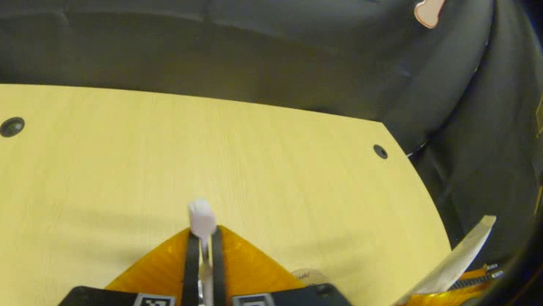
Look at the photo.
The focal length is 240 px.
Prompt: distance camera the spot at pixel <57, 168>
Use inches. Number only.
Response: 10.1

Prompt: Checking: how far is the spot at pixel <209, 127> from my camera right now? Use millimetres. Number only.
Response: 464

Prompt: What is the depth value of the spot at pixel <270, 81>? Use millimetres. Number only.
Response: 577

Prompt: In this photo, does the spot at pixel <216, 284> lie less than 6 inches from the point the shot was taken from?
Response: yep

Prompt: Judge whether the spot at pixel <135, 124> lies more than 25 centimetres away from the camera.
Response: yep

